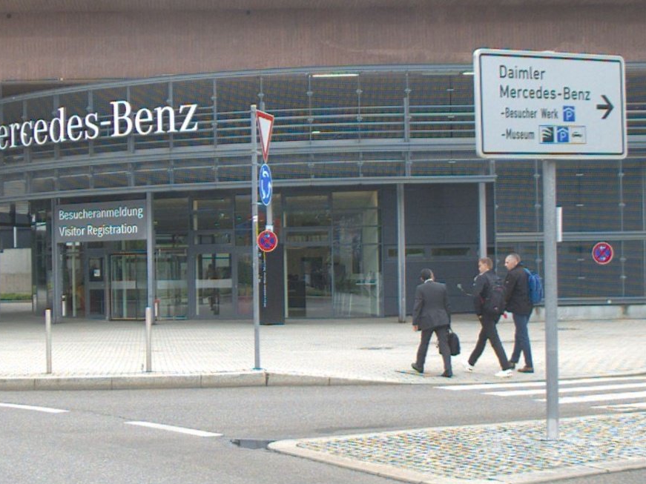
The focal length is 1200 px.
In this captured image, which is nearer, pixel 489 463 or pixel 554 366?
pixel 489 463

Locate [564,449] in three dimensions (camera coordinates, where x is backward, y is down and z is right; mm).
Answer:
(-10581, 1711, 2063)

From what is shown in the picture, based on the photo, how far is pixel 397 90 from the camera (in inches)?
1715

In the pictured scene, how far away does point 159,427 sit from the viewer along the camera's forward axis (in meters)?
12.4

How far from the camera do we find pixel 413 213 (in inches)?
1545

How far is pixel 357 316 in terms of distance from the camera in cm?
3837

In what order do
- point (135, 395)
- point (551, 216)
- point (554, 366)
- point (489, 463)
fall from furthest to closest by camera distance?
point (551, 216)
point (554, 366)
point (135, 395)
point (489, 463)

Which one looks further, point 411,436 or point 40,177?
point 40,177

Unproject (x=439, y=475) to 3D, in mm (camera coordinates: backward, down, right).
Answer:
(-9217, 1690, 878)

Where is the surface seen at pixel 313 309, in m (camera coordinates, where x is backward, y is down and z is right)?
(-39.05, 2.10, -0.32)

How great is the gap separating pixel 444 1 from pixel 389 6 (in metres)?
1.82

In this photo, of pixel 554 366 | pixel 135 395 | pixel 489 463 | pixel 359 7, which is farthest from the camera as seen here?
pixel 359 7

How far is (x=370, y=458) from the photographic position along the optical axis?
10.2m

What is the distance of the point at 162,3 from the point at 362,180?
963cm

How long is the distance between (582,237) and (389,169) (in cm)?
656

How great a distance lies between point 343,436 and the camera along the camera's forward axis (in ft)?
38.2

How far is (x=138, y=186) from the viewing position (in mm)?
36053

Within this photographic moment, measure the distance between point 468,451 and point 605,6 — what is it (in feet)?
111

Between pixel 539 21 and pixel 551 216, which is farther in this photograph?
pixel 539 21

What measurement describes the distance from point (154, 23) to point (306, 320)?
11102 mm

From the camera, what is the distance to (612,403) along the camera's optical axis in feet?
48.2

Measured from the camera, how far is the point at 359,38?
4086 cm

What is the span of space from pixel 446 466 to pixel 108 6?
31.9 meters
